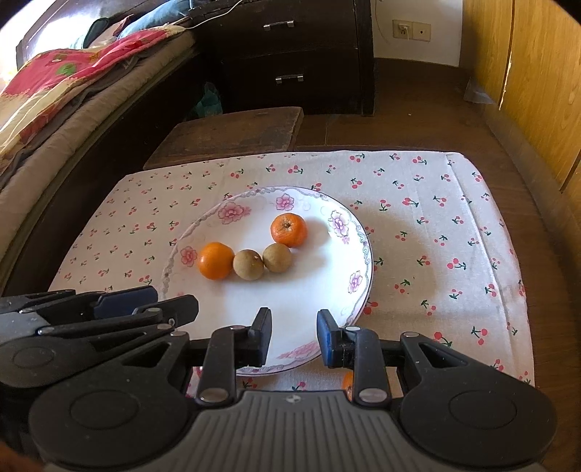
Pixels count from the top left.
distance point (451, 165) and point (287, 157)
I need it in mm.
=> 220
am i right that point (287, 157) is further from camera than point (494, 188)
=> No.
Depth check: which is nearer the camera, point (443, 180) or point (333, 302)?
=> point (333, 302)
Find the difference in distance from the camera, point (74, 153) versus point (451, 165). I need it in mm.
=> 70
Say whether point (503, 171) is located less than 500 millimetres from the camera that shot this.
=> No.
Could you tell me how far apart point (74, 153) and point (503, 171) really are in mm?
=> 1108
